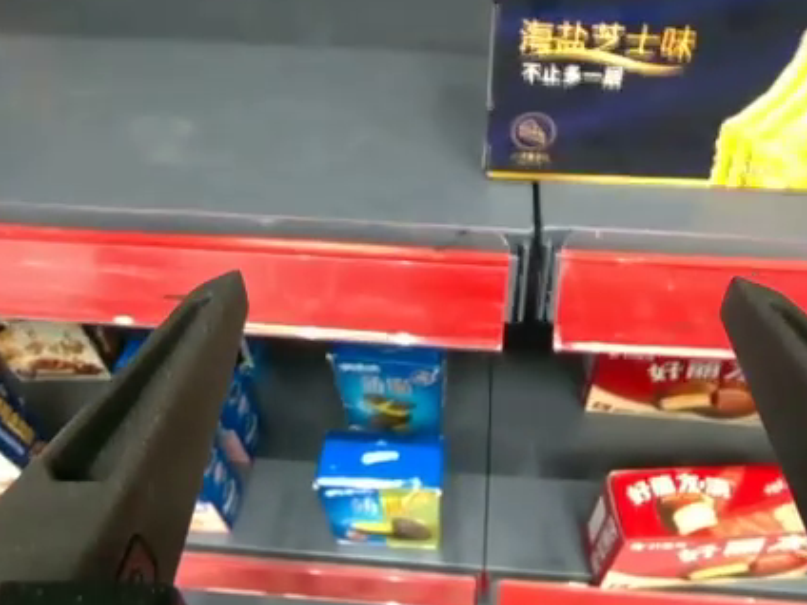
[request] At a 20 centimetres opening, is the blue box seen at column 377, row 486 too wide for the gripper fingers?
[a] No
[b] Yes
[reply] [a] No
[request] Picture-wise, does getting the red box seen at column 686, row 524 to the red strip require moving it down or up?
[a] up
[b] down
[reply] [a] up
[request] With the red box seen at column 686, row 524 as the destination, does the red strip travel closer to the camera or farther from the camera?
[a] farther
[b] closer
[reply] [a] farther
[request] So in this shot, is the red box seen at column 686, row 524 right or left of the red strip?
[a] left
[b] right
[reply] [b] right
